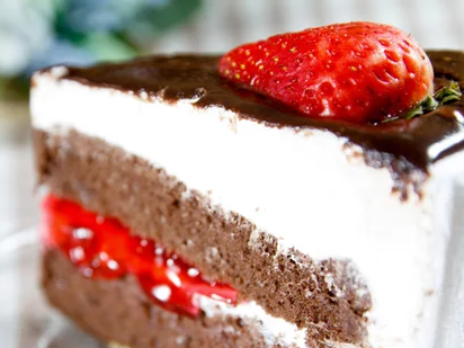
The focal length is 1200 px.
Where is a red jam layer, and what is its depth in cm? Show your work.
Location: (126, 258)
Opposite edges: (43, 213), (234, 303)
Apparent span = sqrt((234 - 43)^2 + (303 - 213)^2) = 211 px
Actual span: about 4.3 cm
Depth = focal length * actual span / apparent span = 1200 * 4.3 / 211 = 24.5 cm
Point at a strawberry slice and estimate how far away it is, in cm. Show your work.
Location: (336, 71)
Opposite edges: (219, 64), (433, 76)
Apparent span = sqrt((433 - 219)^2 + (76 - 64)^2) = 214 px
Actual span: about 3.6 cm
Depth = focal length * actual span / apparent span = 1200 * 3.6 / 214 = 20.2 cm
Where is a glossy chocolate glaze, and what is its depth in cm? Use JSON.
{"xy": [373, 139], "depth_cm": 19.1}
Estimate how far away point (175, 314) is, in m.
0.241
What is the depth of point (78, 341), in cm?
26.3
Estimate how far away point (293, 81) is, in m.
0.204
